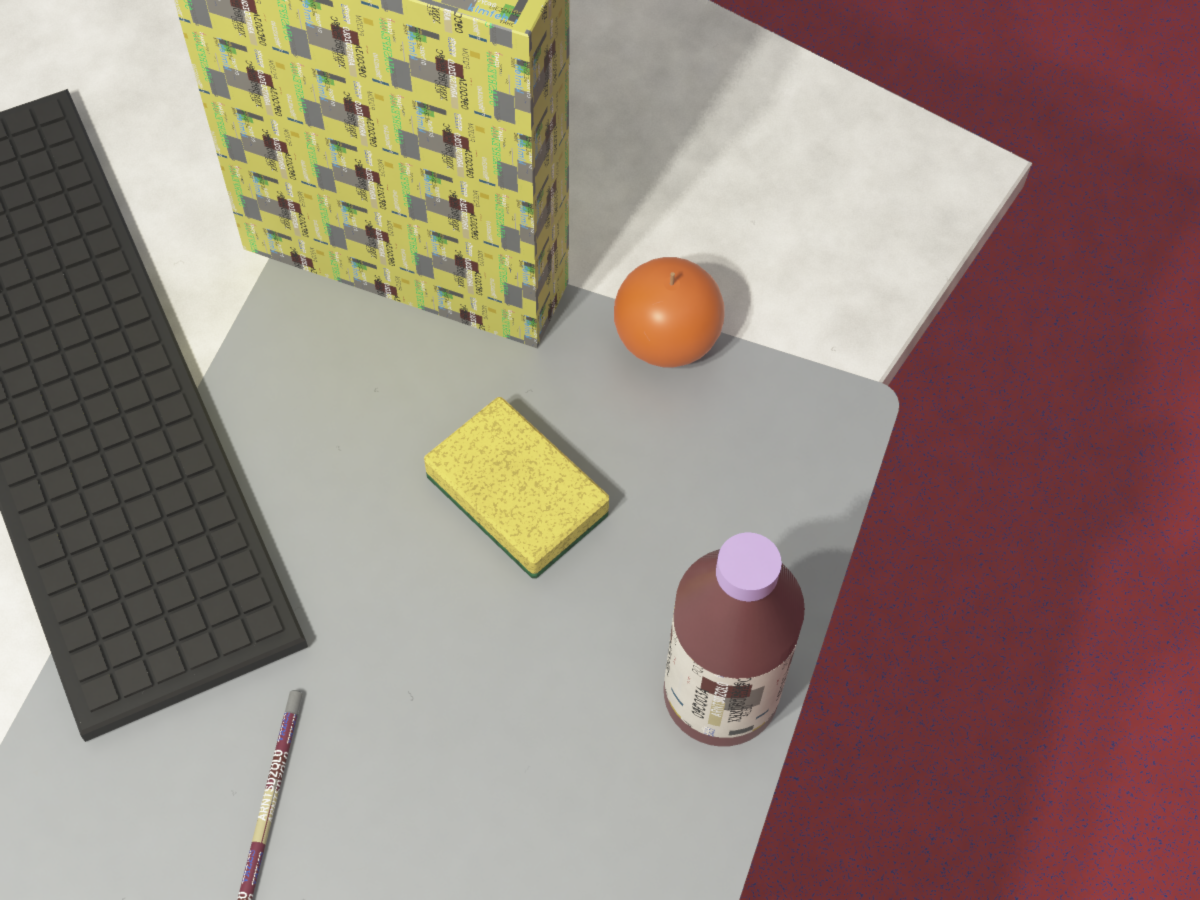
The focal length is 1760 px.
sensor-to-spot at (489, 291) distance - 41.3 in
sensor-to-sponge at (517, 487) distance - 39.8 in
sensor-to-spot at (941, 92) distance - 90.0 in
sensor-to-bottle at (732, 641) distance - 33.5 in
